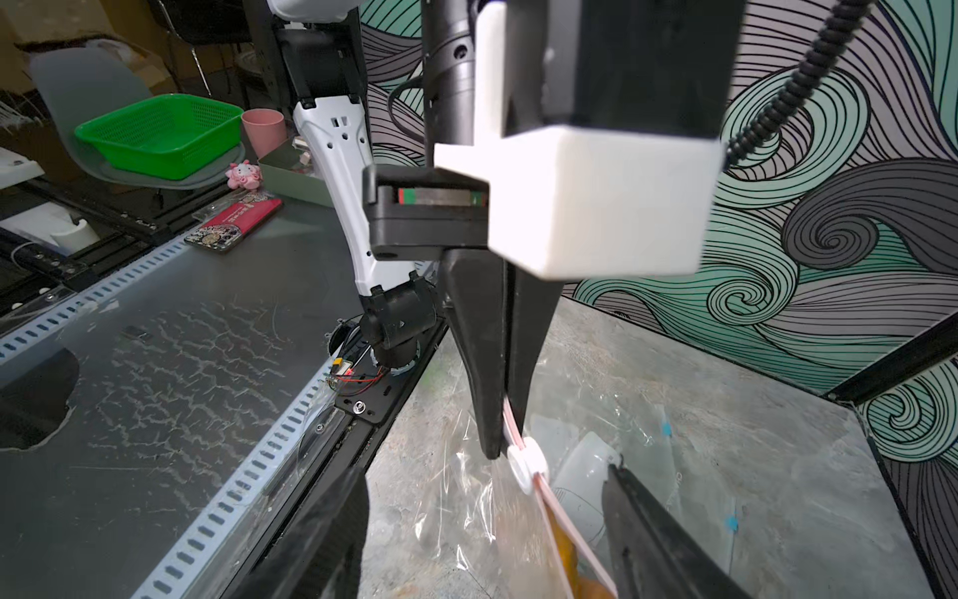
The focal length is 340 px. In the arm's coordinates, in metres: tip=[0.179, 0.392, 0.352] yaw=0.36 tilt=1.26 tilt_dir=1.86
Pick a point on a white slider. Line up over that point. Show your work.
White slider: pixel (527, 467)
Where the gripper would land: below the image
Gap right in the image ~ 0.015 m
Gap up in the image ~ 0.012 m
Image right, in the arm's axes = (cos(yaw), sin(yaw)) = (cos(0.36), sin(0.36)) = (0.936, 0.352)
Image up, in the arm's axes = (-sin(yaw), cos(yaw)) = (-0.352, 0.936)
Move = gap right * image right + gap up * image up = 0.015 * (0.936, 0.352) + 0.012 * (-0.352, 0.936) = (0.010, 0.017) m
New position = tip + move = (0.179, 0.392) + (0.010, 0.017) = (0.189, 0.409) m
Distance to move = sqrt(0.010**2 + 0.017**2) = 0.01972 m
Lined up already (within 0.02 m)? 0.01972 < 0.02, so yes
